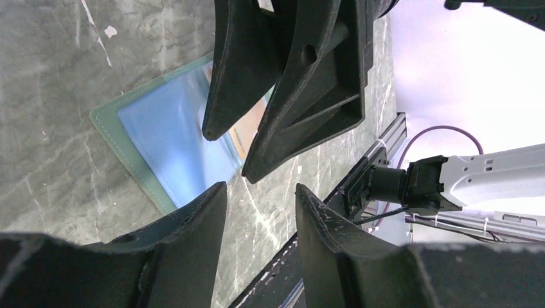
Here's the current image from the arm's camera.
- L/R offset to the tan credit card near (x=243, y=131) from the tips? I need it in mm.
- 22 mm left
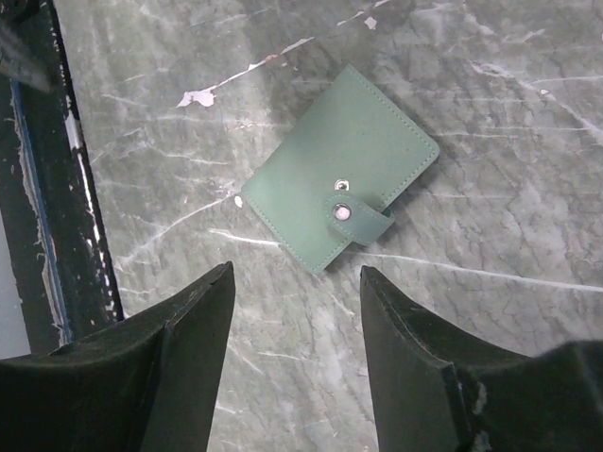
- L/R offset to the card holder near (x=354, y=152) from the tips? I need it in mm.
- 30 mm right
